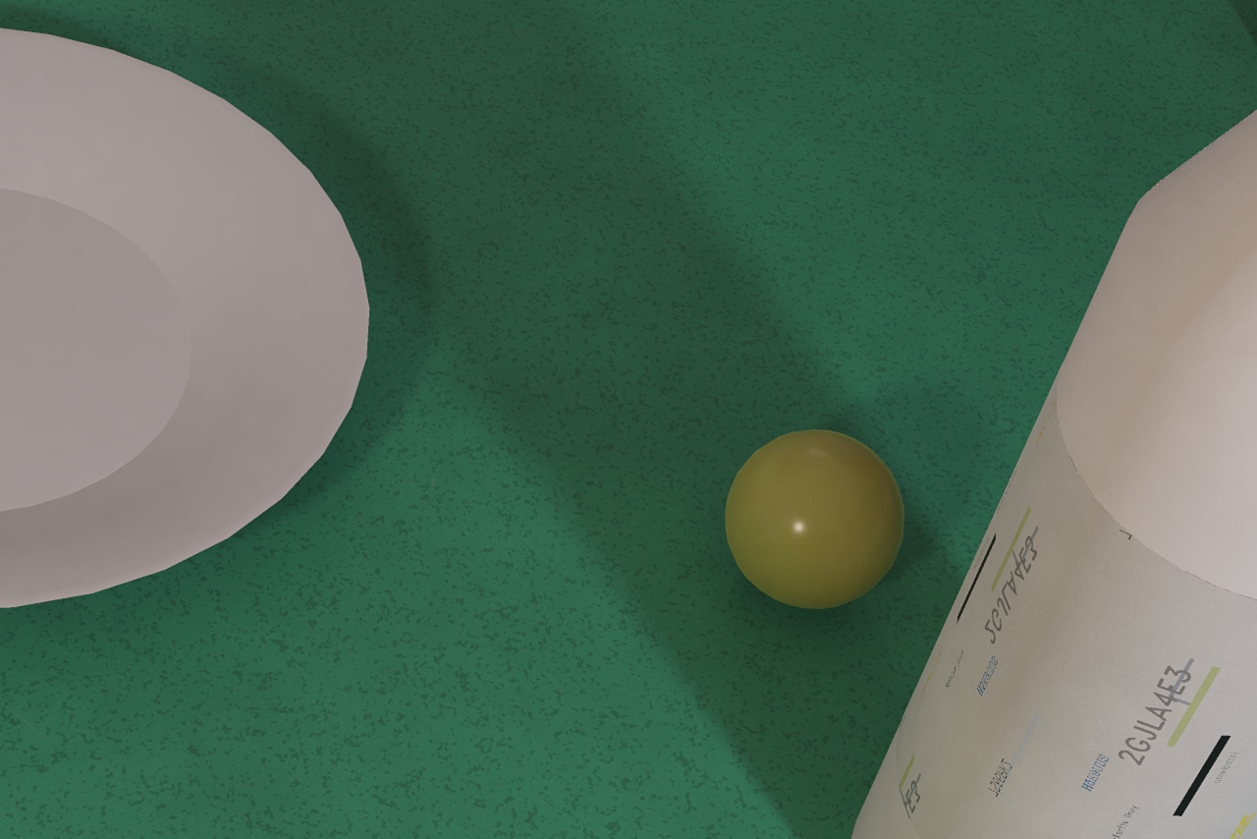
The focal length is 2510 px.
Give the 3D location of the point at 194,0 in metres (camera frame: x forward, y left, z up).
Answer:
(0.722, 0.124, 0.120)

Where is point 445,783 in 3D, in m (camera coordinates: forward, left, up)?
(0.555, 0.040, -0.080)

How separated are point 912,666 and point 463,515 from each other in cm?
11.4

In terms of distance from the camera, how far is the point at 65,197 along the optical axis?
65.0 centimetres

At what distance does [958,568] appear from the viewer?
2.060 feet

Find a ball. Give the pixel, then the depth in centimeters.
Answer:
(814, 519), 57.9 centimeters

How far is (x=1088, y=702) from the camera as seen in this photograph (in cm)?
46.3

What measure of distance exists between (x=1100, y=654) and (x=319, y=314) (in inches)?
9.50

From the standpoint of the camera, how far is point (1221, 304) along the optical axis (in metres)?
0.407

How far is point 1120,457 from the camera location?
16.97 inches

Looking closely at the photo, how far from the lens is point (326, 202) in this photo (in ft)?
2.105

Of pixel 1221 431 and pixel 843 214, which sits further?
pixel 843 214

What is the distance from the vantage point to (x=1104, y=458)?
1.428 ft

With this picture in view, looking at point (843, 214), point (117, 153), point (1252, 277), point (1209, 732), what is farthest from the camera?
point (843, 214)

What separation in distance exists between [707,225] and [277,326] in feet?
0.447

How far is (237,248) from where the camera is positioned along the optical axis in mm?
640

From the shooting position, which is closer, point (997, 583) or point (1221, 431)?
point (1221, 431)
